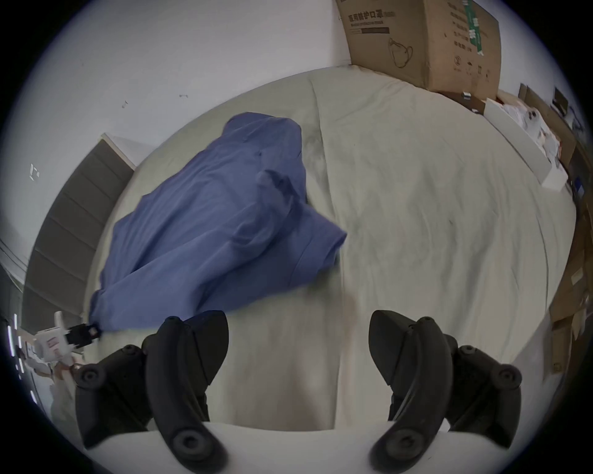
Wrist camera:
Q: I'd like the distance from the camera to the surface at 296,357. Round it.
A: 13 cm
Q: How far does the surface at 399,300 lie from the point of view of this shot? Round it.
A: 13 cm
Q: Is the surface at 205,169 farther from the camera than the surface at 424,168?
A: yep
